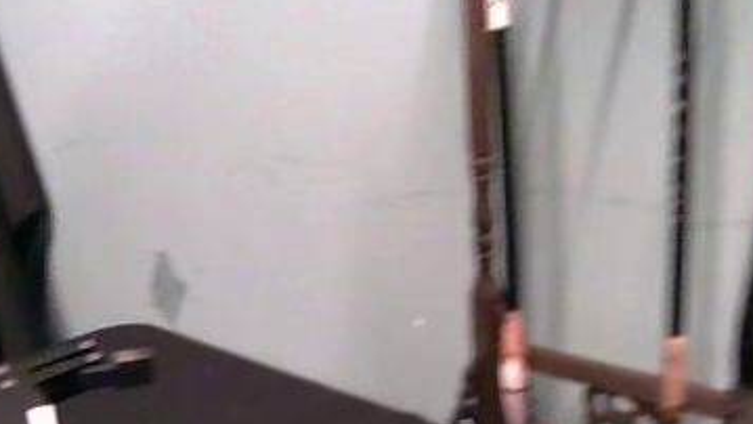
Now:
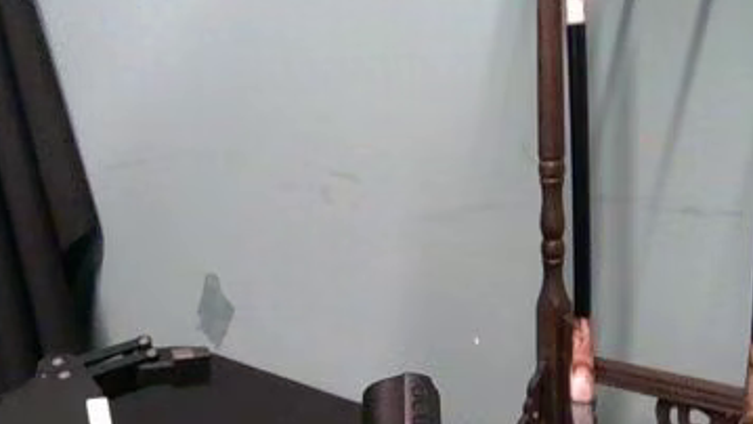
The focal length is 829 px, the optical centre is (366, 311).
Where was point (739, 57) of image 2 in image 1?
[658, 60]
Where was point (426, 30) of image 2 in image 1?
[364, 18]
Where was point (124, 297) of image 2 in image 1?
[78, 271]
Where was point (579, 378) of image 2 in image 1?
[511, 368]
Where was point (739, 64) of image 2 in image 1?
[658, 66]
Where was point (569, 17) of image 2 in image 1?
[492, 23]
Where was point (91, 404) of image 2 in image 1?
[33, 414]
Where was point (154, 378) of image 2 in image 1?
[98, 381]
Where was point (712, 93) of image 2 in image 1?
[635, 90]
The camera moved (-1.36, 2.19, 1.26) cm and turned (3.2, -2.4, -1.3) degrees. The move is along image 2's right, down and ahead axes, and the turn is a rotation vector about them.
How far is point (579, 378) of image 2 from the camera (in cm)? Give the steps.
Same point in image 1: (511, 368)
Lens distortion: small
Without the rotation = (511, 368) rotated by (-3.2, 2.4, 1.3) degrees = (546, 419)
Parallax in y = 419 − 378 = 41 px
Pixels from centre = 419 − 311 = 108 px
Depth = (focal length × move down − pixels from centre × move ahead) ÷ parallax = (829 × 2.19 − 108 × 1.26) ÷ 41 = (1815.51 − 136.08) ÷ 41 = 1679.43 ÷ 41 = 41.0 cm
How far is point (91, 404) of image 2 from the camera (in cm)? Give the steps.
Same point in image 1: (33, 414)
Lens distortion: small
Without the rotation = (33, 414) rotated by (-3.2, 2.4, 1.3) degrees = (67, 452)
Parallax in y = 452 − 404 = 48 px
Pixels from centre = 452 − 311 = 141 px
Depth = (focal length × move down − pixels from centre × move ahead) ÷ parallax = (829 × 2.19 − 141 × 1.26) ÷ 48 = (1815.51 − 177.66) ÷ 48 = 1637.85 ÷ 48 = 34.1 cm
